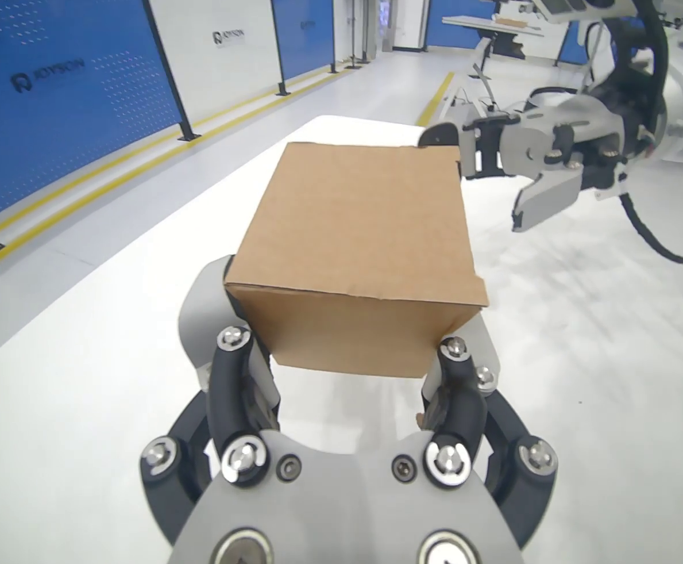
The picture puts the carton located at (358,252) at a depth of 4 inches.
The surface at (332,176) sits 4 inches from the camera.
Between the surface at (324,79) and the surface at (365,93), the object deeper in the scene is the surface at (324,79).
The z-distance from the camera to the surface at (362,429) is 7 inches.
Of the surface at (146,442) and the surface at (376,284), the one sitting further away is the surface at (146,442).
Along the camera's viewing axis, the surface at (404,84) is 125 inches out.
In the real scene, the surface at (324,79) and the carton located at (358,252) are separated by 166 inches, point to point.
